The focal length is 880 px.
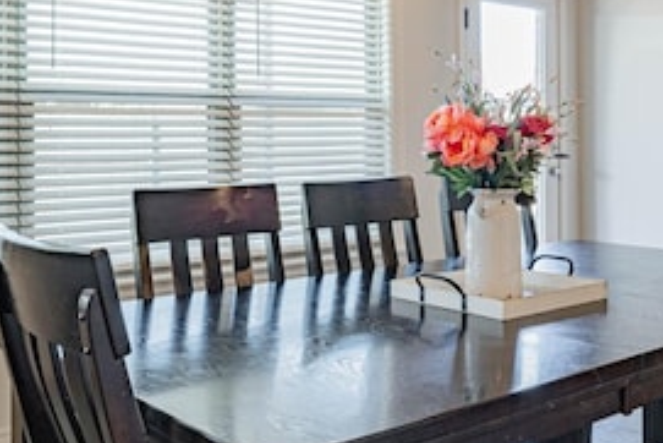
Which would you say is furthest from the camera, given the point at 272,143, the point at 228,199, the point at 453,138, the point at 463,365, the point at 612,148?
the point at 612,148

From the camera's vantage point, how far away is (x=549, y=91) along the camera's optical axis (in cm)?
514

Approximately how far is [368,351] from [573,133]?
3956 millimetres

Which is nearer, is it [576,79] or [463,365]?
[463,365]

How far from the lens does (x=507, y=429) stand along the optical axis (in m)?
1.39

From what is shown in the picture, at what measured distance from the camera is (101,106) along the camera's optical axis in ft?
11.4

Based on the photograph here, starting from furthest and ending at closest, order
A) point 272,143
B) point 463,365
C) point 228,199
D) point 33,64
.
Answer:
1. point 272,143
2. point 33,64
3. point 228,199
4. point 463,365

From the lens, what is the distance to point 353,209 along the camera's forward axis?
8.83 ft

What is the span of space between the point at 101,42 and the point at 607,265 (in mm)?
2104

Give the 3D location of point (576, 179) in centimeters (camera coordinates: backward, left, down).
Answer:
(-527, -150, -26)

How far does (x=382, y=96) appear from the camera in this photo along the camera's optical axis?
4.35 meters

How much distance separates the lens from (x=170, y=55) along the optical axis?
11.9 feet

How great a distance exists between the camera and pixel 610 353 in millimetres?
1589

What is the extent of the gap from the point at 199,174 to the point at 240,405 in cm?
248

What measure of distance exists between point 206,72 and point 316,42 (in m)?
0.61

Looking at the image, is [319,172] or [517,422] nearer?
[517,422]

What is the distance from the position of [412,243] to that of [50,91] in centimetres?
155

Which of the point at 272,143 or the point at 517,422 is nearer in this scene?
the point at 517,422

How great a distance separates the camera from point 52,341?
47.5 inches

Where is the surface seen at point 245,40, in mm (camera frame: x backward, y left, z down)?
(-3867, 375, -806)

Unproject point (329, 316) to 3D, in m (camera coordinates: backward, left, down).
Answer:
(-1.97, 0.00, 0.21)

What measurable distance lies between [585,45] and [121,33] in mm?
2969

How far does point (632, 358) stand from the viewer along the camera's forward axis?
1.57 m
